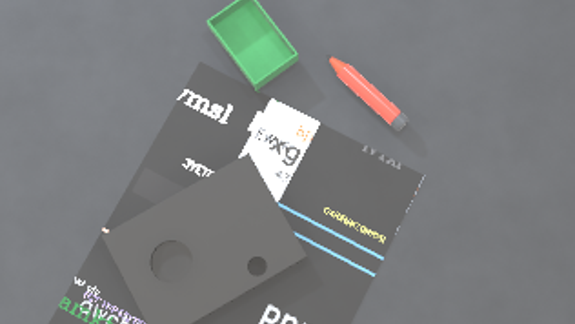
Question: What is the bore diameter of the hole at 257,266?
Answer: 0.021 metres

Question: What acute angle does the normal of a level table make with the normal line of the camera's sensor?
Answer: 11°

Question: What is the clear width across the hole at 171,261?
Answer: 0.045 metres

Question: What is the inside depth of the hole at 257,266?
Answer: 0.013 metres

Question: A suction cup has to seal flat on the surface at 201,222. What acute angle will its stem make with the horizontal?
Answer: 90°

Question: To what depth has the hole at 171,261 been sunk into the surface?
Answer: 0.008 metres

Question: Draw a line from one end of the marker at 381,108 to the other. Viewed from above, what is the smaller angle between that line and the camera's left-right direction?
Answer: 44°

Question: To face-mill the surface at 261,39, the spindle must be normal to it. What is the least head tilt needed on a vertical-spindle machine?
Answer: 0°

